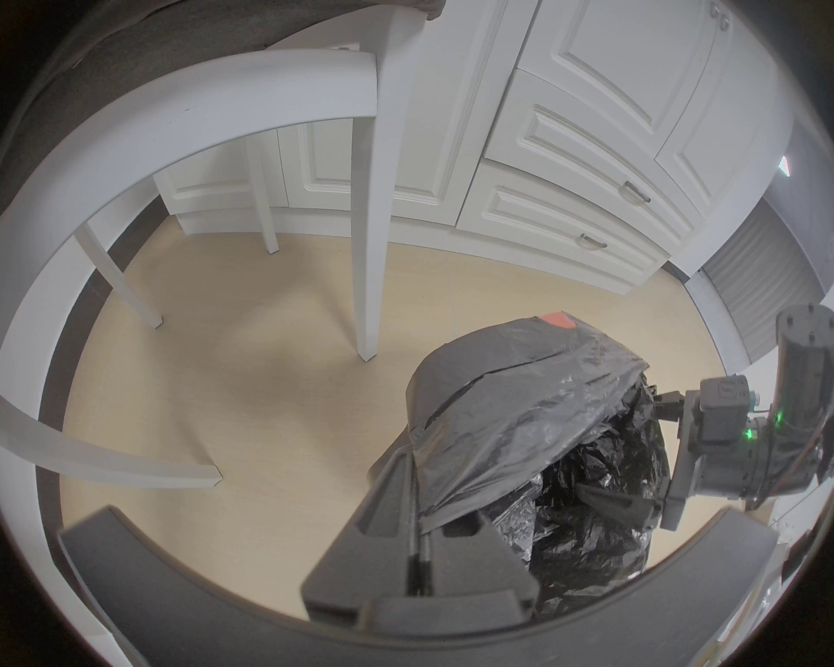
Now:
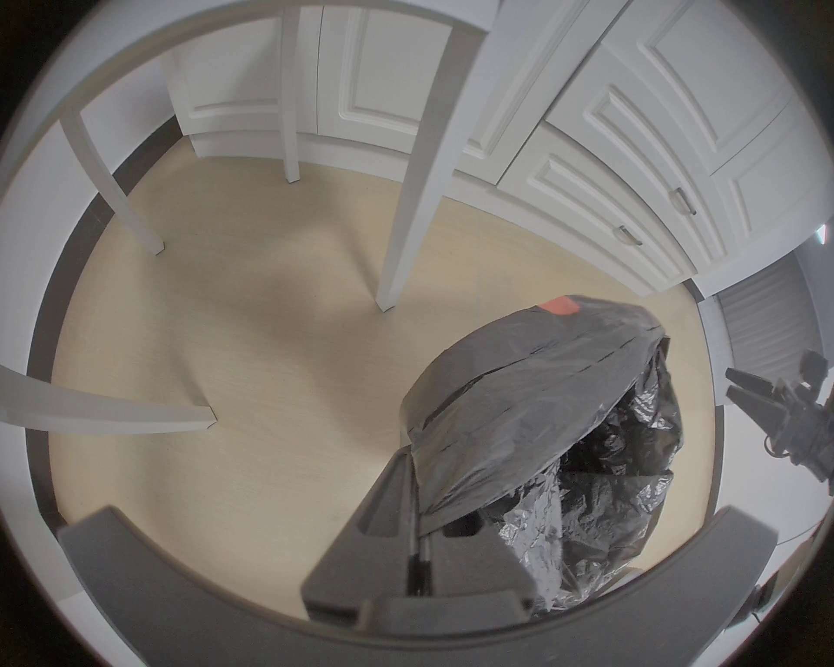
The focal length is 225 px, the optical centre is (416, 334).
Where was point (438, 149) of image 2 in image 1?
[366, 220]
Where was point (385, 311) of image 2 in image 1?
[368, 360]
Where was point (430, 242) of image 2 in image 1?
[403, 290]
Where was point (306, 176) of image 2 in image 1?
[284, 246]
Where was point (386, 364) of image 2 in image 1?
[375, 410]
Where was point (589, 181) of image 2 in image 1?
[539, 201]
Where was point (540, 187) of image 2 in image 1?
[495, 218]
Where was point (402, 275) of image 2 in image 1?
[372, 326]
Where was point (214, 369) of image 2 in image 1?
[217, 430]
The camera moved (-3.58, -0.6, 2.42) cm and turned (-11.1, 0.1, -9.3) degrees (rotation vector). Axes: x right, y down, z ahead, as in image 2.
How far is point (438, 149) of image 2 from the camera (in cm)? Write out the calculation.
Same point in image 1: (366, 220)
Lens distortion: too large to triangulate
Estimated depth ≈ 11.7 cm
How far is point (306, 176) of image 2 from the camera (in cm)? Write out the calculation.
Same point in image 1: (284, 246)
Lens distortion: too large to triangulate
Estimated depth ≈ 41.3 cm
